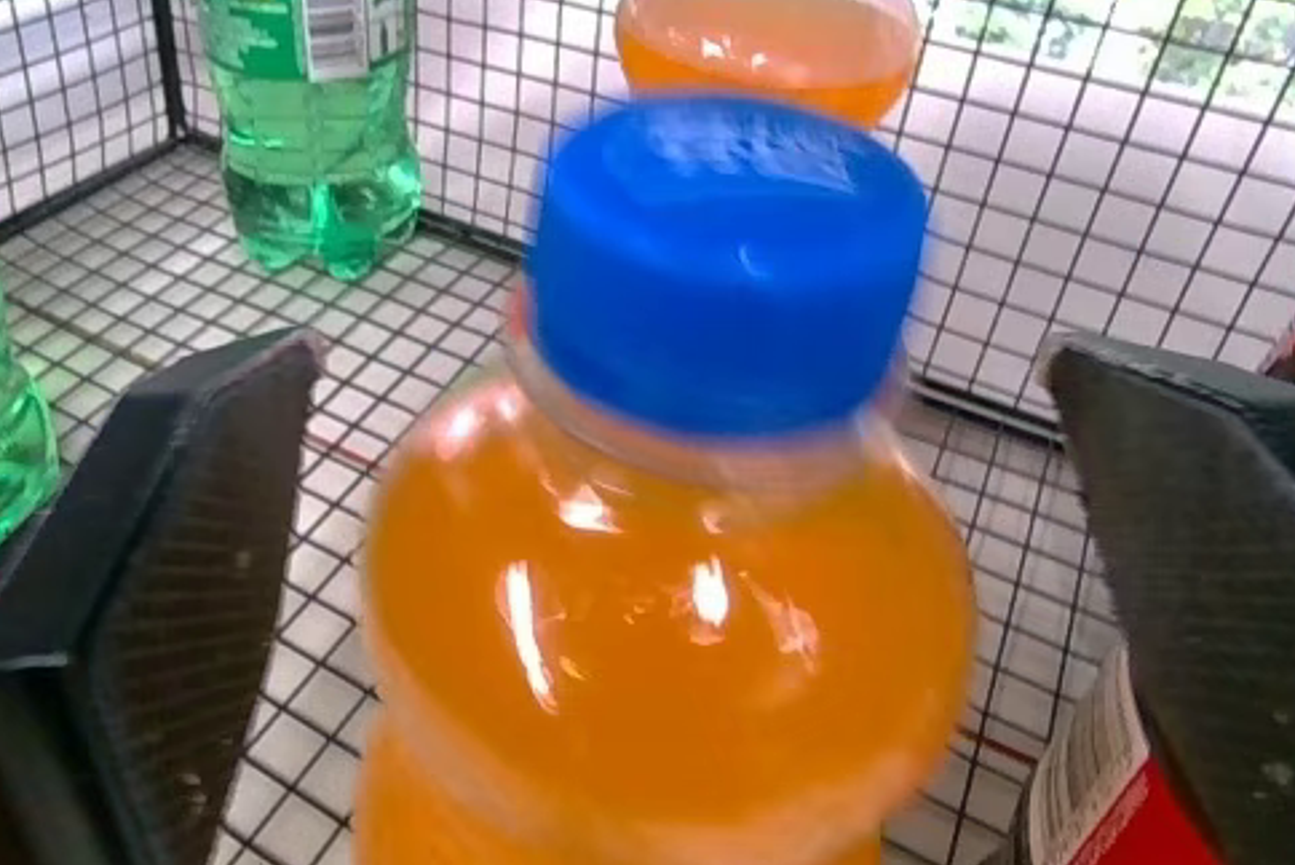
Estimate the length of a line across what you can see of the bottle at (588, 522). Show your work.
Actual size ~ 5.6 cm
Endpoints: (373, 522), (951, 522)
Apparent size = 951 - 373 = 578 px
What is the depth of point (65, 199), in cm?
38.5
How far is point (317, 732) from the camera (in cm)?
21.7
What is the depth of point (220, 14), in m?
0.291
